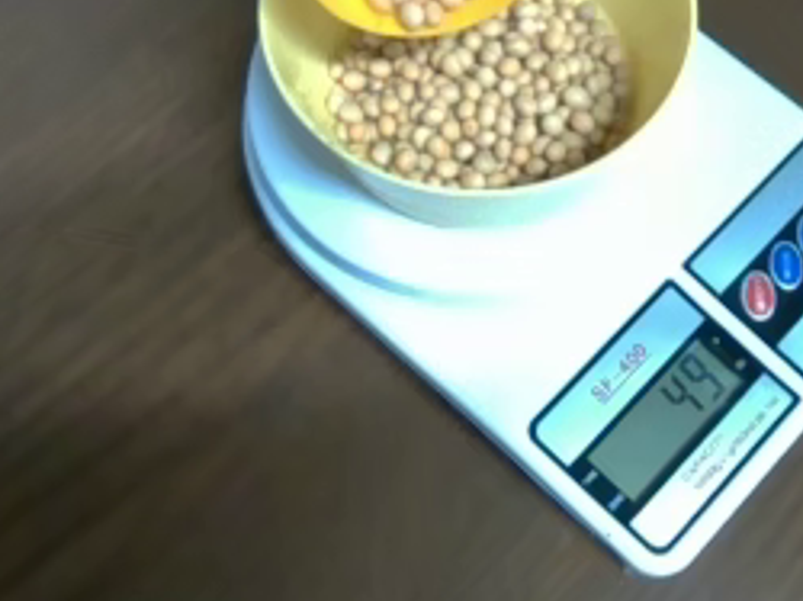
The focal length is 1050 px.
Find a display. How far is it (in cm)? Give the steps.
Pixel: (666, 419)
Opposite edges: (611, 479), (717, 362)
Size in pixels = sqrt((717 - 611)^2 + (479 - 362)^2) = 158 px
True size: about 4.9 cm
Depth = focal length * true size / size in pixels = 1050 * 4.9 / 158 = 32.6 cm
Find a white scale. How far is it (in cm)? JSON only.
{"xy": [647, 329], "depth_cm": 32.0}
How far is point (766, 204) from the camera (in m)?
0.336
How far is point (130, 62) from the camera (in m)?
0.369
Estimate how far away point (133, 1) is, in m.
0.377
